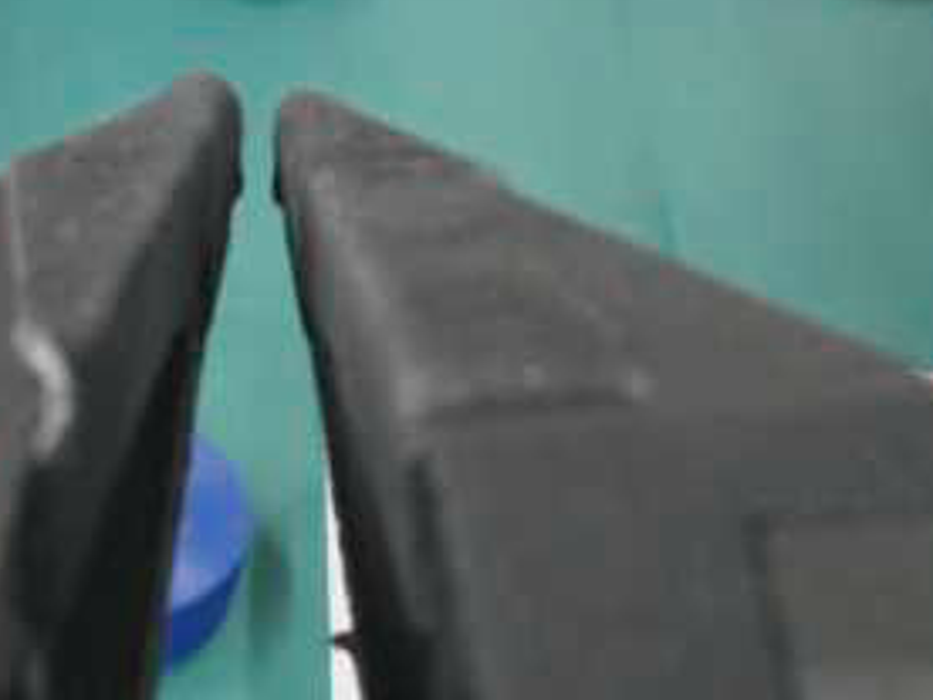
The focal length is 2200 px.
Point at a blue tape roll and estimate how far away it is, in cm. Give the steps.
Position in the image: (218, 508)
Edges: (196, 652), (227, 461)
Apparent size = √((227 - 196)² + (652 - 461)²) = 193 px
Physical size ≈ 4.8 cm
Distance = focal length · physical size / apparent size = 2200 · 4.8 / 193 = 54.7 cm
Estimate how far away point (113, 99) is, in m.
0.702
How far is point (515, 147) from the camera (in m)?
0.718
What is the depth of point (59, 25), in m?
0.735
